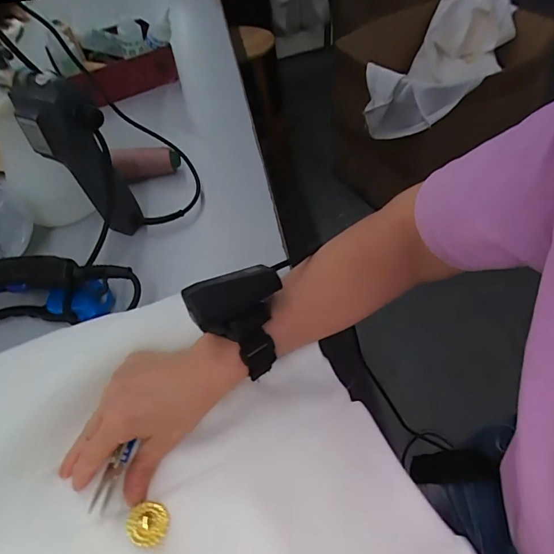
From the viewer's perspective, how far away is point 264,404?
36.8 cm

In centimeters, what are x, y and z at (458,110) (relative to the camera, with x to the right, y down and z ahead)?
(60.0, -54.9, 141.9)

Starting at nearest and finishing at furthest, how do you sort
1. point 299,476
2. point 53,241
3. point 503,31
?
point 299,476, point 53,241, point 503,31

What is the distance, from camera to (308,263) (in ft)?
1.178

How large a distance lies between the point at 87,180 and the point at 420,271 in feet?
1.275

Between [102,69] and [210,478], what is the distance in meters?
0.752

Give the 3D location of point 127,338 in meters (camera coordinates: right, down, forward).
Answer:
(-0.135, 0.055, 0.388)

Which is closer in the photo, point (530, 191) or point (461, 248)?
point (530, 191)

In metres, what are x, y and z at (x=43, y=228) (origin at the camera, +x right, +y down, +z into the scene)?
(-0.309, -0.064, 0.564)

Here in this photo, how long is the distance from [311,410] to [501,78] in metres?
1.501

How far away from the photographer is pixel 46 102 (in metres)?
0.412

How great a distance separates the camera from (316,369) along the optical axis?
1.254 feet

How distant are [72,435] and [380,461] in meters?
0.257

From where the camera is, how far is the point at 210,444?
13.72 inches

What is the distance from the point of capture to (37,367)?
0.380 m

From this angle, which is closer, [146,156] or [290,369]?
[290,369]

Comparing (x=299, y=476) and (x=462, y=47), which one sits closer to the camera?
(x=299, y=476)

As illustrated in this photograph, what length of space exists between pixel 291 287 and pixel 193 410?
0.400 ft

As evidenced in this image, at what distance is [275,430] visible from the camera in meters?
0.354

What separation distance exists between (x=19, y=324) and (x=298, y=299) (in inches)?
12.68

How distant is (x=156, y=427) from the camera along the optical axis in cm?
32.1

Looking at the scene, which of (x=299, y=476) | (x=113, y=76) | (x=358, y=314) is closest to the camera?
(x=299, y=476)

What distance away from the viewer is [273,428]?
1.166 feet
